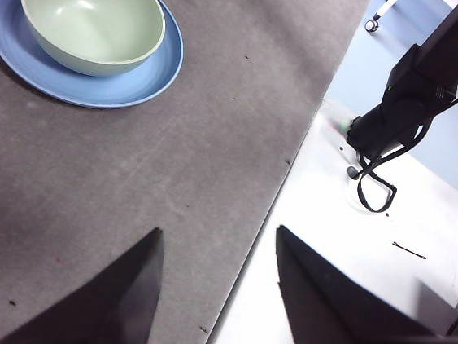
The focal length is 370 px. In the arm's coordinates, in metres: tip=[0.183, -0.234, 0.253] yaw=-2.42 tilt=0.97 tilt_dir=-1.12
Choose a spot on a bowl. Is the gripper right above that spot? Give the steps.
Bowl: at (93, 15)
Spot straight below the gripper: (121, 326)
Error right in the picture ≈ -0.080 m
Error up in the picture ≈ 0.322 m
Picture right, in the arm's axes = (cos(yaw), sin(yaw)) = (cos(-2.42), sin(-2.42)) = (-0.751, -0.661)
Picture up, in the arm's axes = (-sin(yaw), cos(yaw)) = (0.661, -0.751)
Move = error right × picture right + error up × picture up = -0.080 × (-0.751, -0.661) + 0.322 × (0.661, -0.751) = (0.273, -0.189) m
Goal = tip + move = (0.183, -0.234) + (0.273, -0.189) = (0.456, -0.423) m
Distance to move = √(0.273² + (-0.189)²) = 0.332 m
Lined up (within 0.02 m)? 0.332 ≥ 0.02, so no
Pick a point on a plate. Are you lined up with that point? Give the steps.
Plate: at (128, 89)
Spot straight below the gripper: (121, 326)
Error right in the picture ≈ -0.027 m
Error up in the picture ≈ 0.233 m
Picture right, in the arm's axes = (cos(yaw), sin(yaw)) = (cos(-2.42), sin(-2.42)) = (-0.751, -0.661)
Picture up, in the arm's axes = (-sin(yaw), cos(yaw)) = (0.661, -0.751)
Move = error right × picture right + error up × picture up = -0.027 × (-0.751, -0.661) + 0.233 × (0.661, -0.751) = (0.174, -0.157) m
Goal = tip + move = (0.183, -0.234) + (0.174, -0.157) = (0.357, -0.391) m
Distance to move = √(0.174² + (-0.157)²) = 0.234 m
Lined up (within 0.02 m)? 0.234 ≥ 0.02, so no
